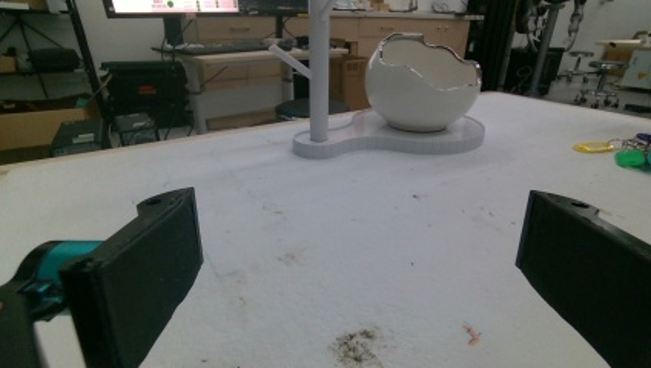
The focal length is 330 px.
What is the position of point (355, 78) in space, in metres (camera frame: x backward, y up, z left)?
(-2.217, 0.694, -0.209)

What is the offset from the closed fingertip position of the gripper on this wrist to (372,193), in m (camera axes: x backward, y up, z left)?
(-0.172, -0.003, -0.030)

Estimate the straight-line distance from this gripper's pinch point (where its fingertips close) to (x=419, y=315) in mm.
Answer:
88

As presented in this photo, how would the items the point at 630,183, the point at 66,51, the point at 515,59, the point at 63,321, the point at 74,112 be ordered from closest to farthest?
the point at 63,321 < the point at 630,183 < the point at 74,112 < the point at 66,51 < the point at 515,59

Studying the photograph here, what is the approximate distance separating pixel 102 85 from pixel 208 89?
103.7cm

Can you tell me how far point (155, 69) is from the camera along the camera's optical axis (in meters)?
2.102

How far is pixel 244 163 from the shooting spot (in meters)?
0.342

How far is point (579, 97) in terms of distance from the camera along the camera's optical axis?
3.686 meters

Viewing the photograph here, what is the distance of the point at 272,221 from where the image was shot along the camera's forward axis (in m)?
0.242

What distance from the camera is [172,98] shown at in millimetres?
2206

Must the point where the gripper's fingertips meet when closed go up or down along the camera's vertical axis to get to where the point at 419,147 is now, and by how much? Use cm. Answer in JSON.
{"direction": "up", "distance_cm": 4.6}

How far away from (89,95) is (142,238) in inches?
104.06

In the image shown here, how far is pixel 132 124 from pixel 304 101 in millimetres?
770

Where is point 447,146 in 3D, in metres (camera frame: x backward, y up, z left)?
(-0.371, 0.041, -0.138)

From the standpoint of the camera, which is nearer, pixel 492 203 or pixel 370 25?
pixel 492 203

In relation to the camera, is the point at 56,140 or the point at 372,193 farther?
the point at 56,140

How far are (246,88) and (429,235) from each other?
1.814m

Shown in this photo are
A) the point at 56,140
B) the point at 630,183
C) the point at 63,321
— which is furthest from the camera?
the point at 56,140

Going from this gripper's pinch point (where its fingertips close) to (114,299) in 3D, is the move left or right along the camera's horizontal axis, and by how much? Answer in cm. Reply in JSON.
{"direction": "left", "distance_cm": 4.5}

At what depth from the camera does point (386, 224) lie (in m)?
0.241

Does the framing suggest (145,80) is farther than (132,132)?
Yes

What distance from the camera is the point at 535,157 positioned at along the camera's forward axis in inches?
14.79

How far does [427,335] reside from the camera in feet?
0.510

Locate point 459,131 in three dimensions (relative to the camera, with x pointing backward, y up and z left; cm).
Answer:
(-41.4, 6.5, -16.9)

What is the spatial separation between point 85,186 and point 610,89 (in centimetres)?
507.2

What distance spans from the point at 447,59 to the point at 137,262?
17.82 inches

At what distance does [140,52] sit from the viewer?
2703 mm
